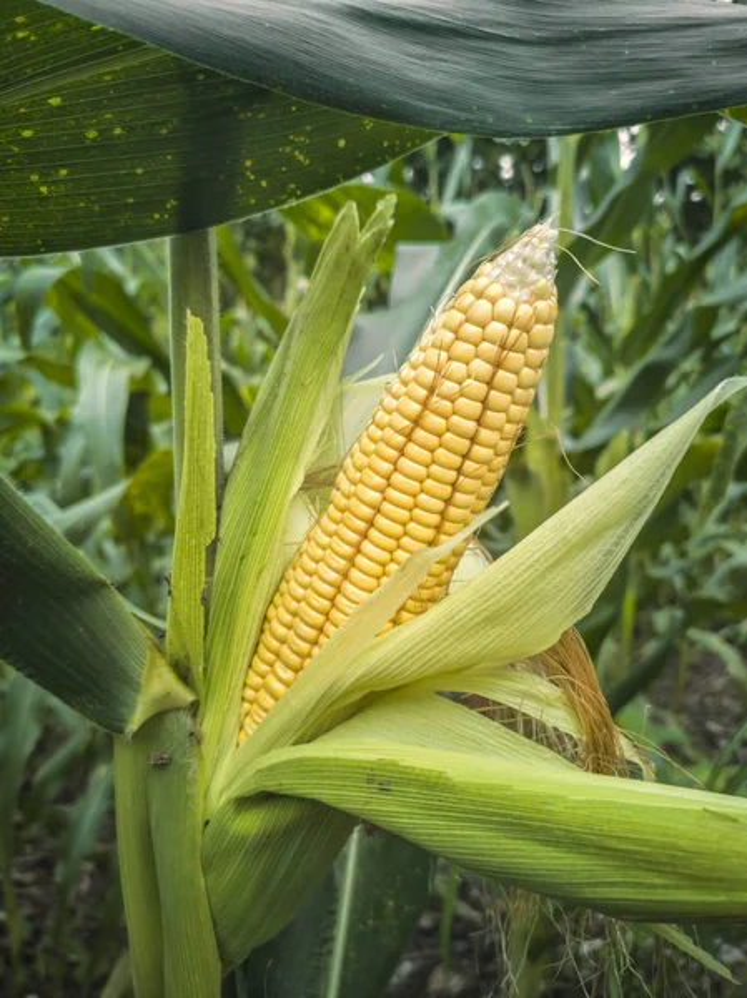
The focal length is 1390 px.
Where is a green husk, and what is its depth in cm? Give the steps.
Position in the image: (281, 463)
Opposite edges: (212, 767), (351, 208)
Apparent span = sqrt((351 - 212)**2 + (767 - 208)**2) = 576 px
Physical span ~ 17.5 cm
Depth = focal length * physical span / apparent span = 1390 * 17.5 / 576 = 42.2 cm
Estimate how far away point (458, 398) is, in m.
0.396
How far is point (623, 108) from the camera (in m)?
0.332
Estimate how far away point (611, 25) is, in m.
0.338
